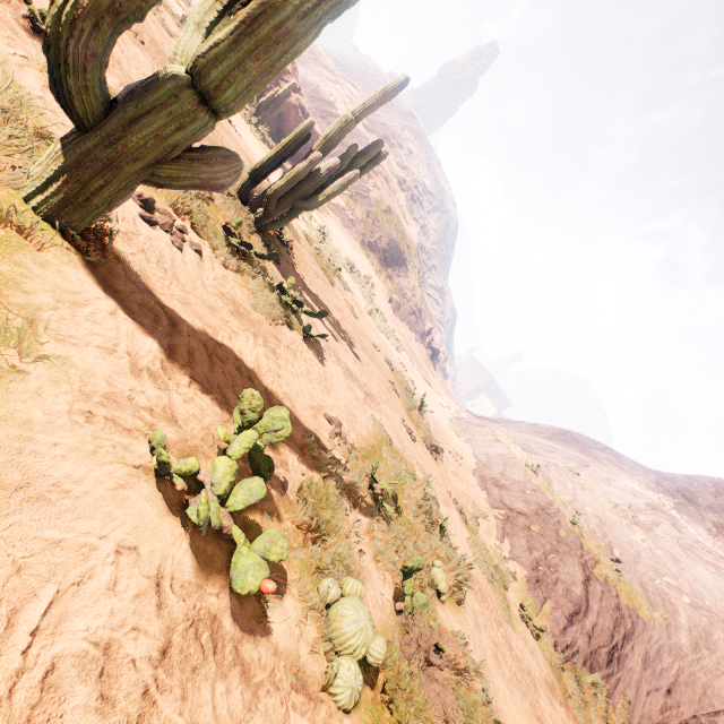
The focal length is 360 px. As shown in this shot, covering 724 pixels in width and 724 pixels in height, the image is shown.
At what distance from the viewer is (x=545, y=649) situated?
880 centimetres

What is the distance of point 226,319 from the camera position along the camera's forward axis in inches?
154

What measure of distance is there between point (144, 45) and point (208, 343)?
8.22 meters

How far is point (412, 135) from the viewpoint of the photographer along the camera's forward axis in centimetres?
7188

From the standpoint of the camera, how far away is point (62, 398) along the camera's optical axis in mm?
1670

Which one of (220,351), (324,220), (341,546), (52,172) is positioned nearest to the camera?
(52,172)

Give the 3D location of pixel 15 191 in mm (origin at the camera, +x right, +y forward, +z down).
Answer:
(-2095, 2188, -1029)

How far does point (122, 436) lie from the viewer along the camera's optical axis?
1862 mm

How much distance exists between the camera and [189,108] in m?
2.16

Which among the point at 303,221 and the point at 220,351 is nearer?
the point at 220,351

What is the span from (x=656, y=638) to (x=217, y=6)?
58.6ft

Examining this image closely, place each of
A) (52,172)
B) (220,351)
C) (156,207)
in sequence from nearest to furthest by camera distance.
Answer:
(52,172)
(220,351)
(156,207)

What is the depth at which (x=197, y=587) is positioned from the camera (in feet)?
5.69

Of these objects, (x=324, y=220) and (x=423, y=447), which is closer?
(x=423, y=447)

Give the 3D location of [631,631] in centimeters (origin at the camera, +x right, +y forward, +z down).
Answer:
(821, 1102, 821)

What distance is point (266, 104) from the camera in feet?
60.0

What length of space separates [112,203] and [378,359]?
9.93 meters

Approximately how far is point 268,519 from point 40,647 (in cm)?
141

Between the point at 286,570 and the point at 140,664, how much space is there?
110cm

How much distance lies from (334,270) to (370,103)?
7.75 metres

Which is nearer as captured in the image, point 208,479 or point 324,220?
point 208,479

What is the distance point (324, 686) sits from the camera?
79.4 inches

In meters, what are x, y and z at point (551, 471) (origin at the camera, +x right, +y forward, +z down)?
(10.36, 19.80, 5.97)
